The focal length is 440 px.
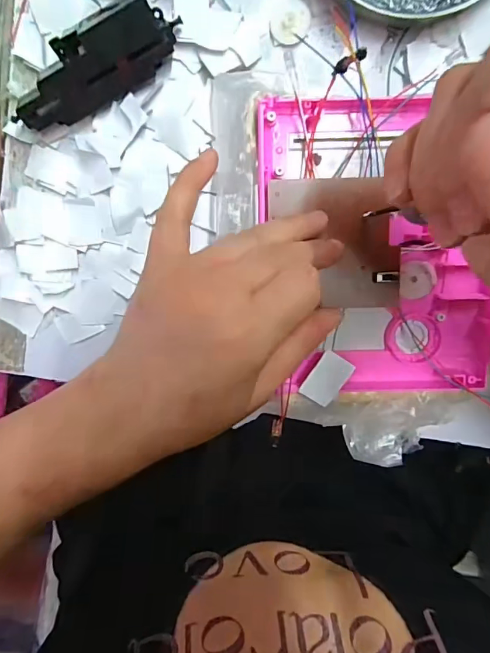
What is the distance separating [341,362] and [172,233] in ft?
0.393

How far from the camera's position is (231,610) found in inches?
7.92

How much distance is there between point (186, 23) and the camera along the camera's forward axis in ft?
0.801

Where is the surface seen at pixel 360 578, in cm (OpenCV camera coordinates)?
(5.7, 12.5, 22.5)

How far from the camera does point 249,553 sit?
0.239 m

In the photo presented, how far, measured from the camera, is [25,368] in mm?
296

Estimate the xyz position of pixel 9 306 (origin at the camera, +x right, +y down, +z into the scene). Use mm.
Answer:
(-154, -14, 281)

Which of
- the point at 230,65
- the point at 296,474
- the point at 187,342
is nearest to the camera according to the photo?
the point at 187,342

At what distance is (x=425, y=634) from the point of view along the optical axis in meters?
0.201

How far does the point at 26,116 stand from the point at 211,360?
17.8 cm

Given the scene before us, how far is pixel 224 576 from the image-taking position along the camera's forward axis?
0.723 ft

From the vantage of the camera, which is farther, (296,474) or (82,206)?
(296,474)

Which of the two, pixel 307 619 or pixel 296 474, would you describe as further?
pixel 296 474

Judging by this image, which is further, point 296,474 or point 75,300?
point 296,474

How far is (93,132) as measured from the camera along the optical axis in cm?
25.8

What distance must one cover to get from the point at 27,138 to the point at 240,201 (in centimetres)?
14.0

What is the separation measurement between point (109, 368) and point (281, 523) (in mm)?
181

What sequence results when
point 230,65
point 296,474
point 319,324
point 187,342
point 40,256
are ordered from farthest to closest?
1. point 296,474
2. point 40,256
3. point 230,65
4. point 319,324
5. point 187,342

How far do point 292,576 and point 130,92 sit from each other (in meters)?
0.275

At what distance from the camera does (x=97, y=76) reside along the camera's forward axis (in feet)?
0.787

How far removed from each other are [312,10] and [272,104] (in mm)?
76

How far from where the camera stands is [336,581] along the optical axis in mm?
222

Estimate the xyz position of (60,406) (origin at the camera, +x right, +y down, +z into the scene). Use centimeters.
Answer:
(-9.0, 3.8, 21.1)
